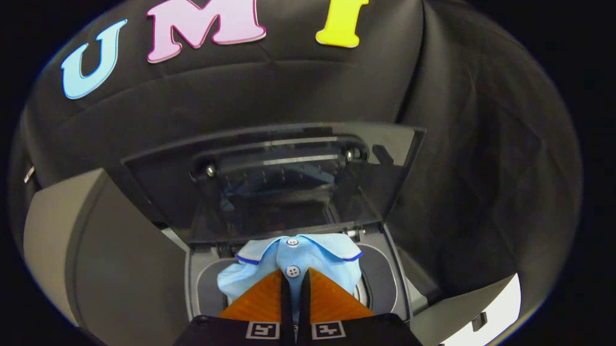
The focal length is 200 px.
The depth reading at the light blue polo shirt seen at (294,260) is 0.134 m.
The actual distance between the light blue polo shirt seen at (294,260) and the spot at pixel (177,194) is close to 0.176 m.
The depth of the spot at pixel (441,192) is 0.719 m.
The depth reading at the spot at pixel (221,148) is 0.185 m.
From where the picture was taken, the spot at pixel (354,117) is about 0.776 m away.
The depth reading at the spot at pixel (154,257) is 0.208 m.
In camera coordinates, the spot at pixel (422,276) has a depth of 0.824 m.
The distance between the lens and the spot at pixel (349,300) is 0.085 m.
